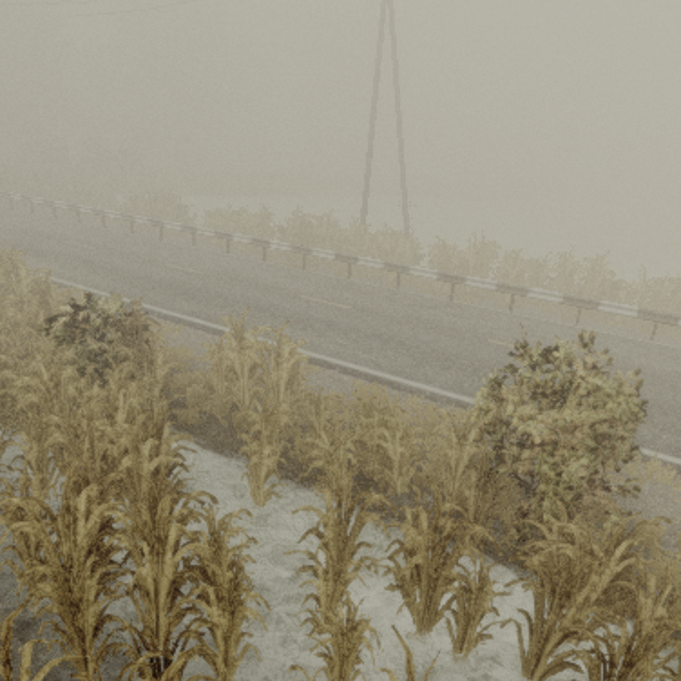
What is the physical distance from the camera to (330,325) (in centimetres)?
1521

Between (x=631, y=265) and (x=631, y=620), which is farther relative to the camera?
(x=631, y=265)

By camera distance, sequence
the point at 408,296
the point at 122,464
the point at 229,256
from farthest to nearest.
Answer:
1. the point at 229,256
2. the point at 408,296
3. the point at 122,464

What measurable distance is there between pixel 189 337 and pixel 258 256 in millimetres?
10676

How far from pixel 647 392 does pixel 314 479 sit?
24.8ft

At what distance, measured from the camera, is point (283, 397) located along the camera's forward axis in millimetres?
9653

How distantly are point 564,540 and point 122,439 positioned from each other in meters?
4.97

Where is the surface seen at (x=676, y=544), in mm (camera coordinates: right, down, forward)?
(4513, 2756, 7543)

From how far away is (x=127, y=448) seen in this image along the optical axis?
6.78m

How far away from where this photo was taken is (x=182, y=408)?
10381mm

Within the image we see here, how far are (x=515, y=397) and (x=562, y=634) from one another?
276 cm

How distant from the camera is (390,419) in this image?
25.1ft

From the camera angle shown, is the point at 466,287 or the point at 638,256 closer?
the point at 466,287

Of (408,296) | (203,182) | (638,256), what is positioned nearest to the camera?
(408,296)

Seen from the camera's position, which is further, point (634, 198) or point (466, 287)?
point (634, 198)
